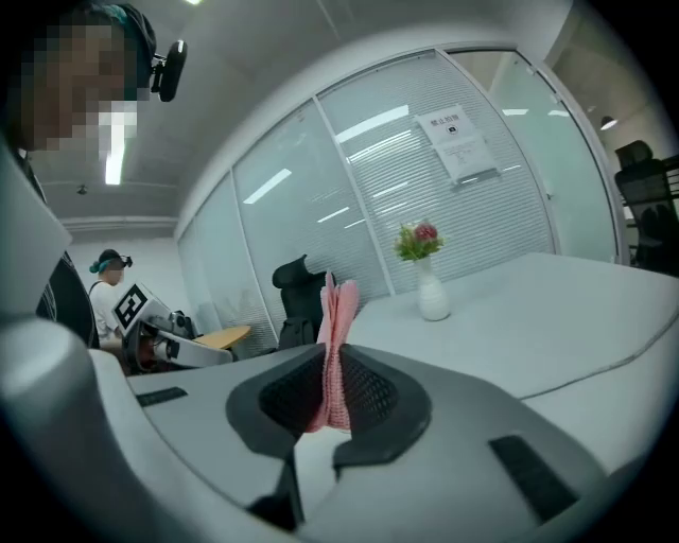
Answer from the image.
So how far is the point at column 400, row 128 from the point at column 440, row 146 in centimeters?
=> around 27.9 centimeters
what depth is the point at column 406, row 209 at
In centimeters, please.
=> around 85.5 centimeters
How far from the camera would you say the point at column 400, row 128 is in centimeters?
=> around 78.1 centimeters
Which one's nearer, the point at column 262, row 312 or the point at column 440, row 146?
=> the point at column 440, row 146
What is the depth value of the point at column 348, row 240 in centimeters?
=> around 102.7 centimeters
